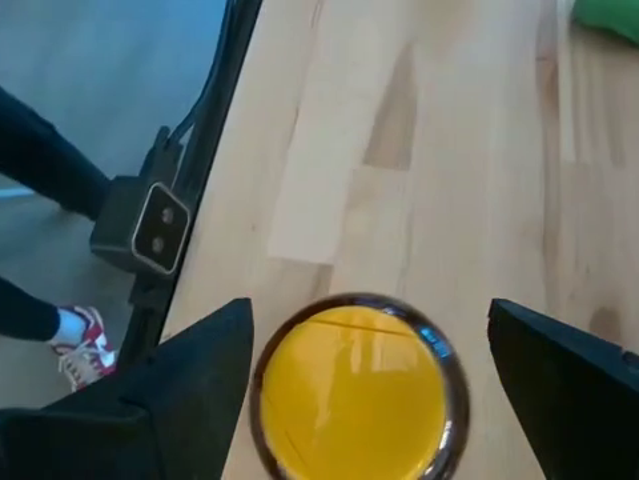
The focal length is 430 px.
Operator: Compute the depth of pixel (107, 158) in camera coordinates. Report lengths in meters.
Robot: 1.384 meters.
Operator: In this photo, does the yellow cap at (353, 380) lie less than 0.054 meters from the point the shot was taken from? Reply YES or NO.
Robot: NO.
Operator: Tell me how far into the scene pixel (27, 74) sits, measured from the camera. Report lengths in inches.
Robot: 62.1 inches.
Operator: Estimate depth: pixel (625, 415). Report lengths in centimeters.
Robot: 6.1 centimeters.
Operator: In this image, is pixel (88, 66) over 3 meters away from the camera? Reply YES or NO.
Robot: NO.
